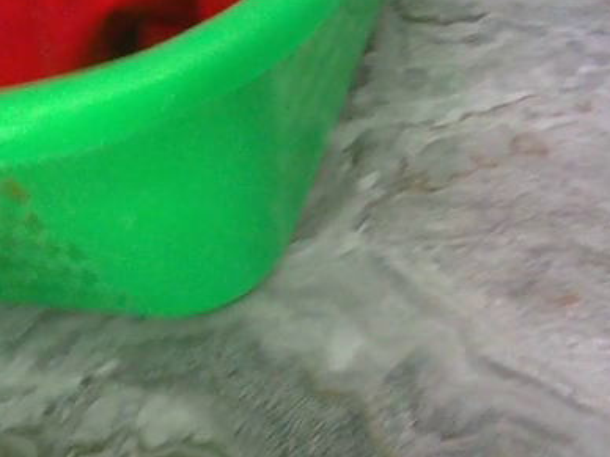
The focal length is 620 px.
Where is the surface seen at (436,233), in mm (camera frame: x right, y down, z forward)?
(44, 2, 203)

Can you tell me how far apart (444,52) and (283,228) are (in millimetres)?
142

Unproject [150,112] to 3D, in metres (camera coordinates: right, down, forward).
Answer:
(-0.026, -0.019, 0.110)

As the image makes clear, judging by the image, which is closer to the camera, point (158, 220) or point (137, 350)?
point (158, 220)

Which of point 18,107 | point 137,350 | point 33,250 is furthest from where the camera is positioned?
point 137,350

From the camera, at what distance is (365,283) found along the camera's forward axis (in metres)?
0.194

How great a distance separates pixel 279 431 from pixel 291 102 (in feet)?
0.290

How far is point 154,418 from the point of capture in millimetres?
174

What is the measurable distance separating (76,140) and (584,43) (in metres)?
0.239

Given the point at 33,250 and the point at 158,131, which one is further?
the point at 33,250

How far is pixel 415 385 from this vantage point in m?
0.163

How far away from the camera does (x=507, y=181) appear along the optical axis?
0.705ft

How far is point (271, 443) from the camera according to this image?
160mm

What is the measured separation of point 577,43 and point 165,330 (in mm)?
215

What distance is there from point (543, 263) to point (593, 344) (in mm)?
33

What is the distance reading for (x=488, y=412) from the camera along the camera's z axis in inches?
6.00

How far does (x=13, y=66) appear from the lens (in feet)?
0.600

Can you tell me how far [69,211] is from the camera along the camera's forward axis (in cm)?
14.6

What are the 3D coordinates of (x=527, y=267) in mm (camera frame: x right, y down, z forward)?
(69, 12, 184)

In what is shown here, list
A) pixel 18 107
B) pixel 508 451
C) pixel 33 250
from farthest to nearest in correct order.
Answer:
pixel 33 250
pixel 508 451
pixel 18 107

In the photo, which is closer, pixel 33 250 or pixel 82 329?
pixel 33 250

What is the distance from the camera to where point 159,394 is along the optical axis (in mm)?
179
